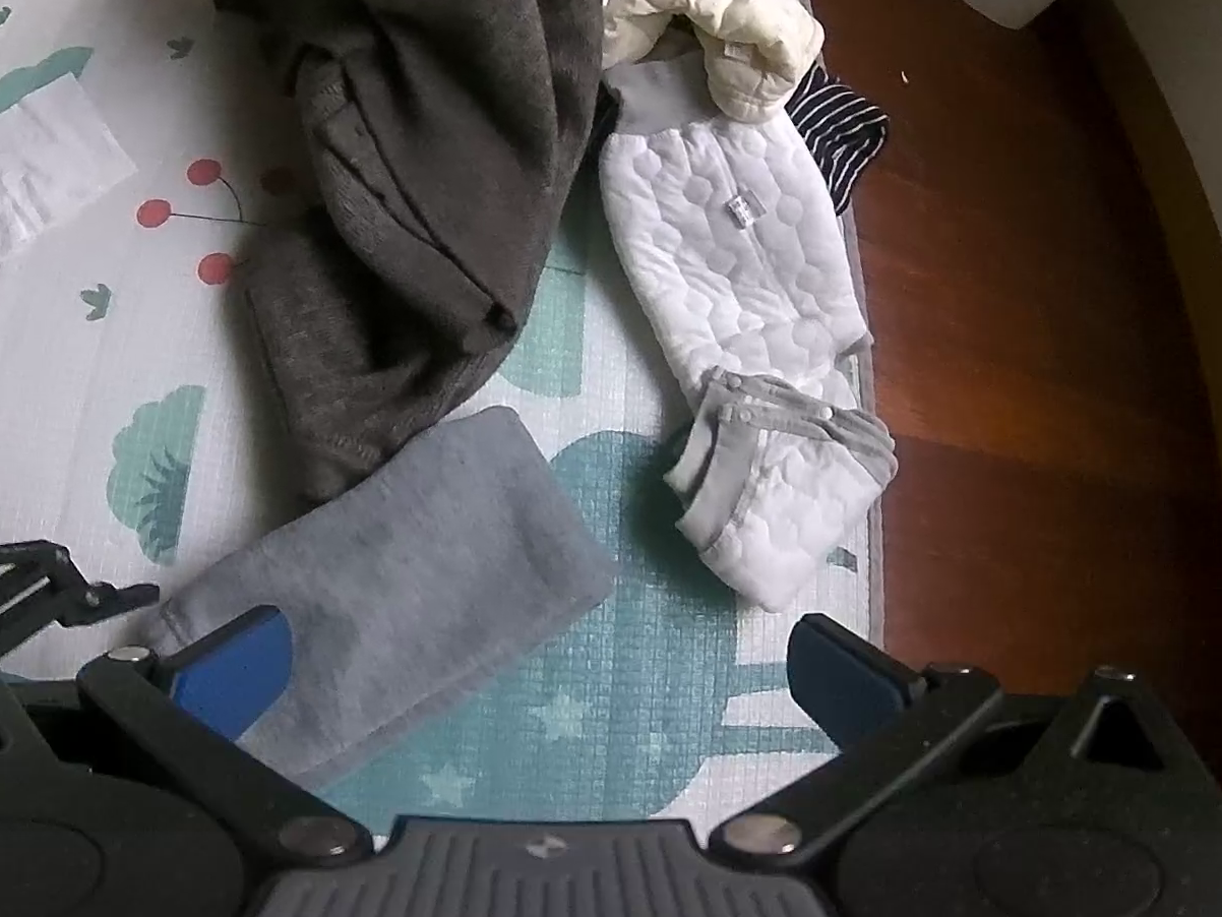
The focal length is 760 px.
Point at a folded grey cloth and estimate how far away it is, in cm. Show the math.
Pixel: (399, 604)
Edges: (317, 507), (447, 707)
Apparent size = sqrt((447 - 317)**2 + (707 - 507)**2) = 239 px
Physical size ~ 12.3 cm
Depth = focal length * physical size / apparent size = 760 * 12.3 / 239 = 39.1 cm
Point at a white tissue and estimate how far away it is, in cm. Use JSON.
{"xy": [7, 186], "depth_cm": 41.3}
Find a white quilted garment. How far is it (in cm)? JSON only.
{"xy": [742, 257], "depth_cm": 48.4}
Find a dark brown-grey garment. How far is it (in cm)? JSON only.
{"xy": [439, 156], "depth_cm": 41.0}
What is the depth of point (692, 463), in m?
0.450
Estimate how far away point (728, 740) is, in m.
0.439
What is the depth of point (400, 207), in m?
0.410
